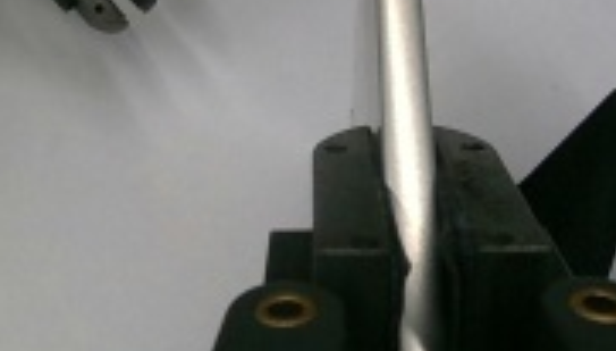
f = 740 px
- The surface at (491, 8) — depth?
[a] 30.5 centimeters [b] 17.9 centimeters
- a
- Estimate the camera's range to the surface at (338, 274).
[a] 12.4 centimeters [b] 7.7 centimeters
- b
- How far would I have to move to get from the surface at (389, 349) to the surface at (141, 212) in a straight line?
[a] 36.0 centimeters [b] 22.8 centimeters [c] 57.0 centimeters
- b
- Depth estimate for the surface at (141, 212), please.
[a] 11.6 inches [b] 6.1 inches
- a
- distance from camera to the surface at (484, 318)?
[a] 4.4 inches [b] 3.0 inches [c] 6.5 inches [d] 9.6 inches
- b
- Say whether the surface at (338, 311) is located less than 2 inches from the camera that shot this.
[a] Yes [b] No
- b
